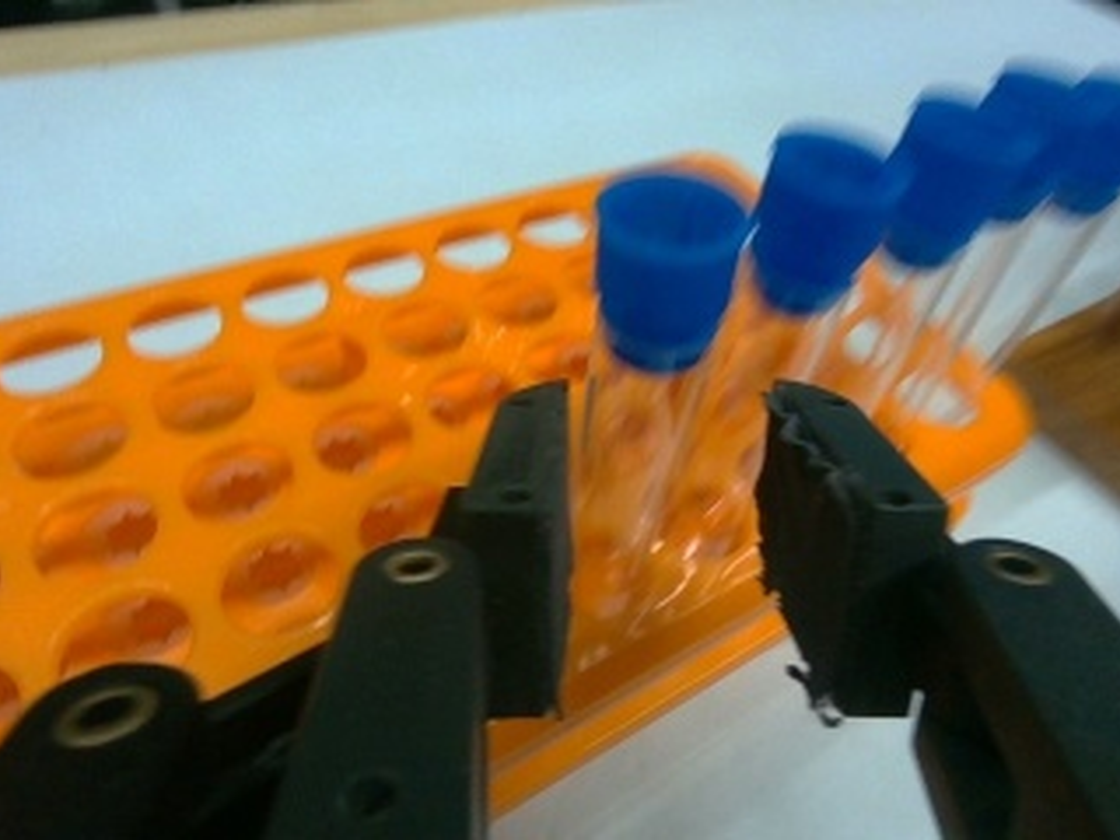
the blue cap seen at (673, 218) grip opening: 1.3 centimeters
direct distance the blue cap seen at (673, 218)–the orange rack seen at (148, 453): 11.1 centimeters
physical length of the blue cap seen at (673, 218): 2.1 centimeters
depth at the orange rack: 13.6 centimeters
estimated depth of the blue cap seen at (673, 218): 7.3 centimeters
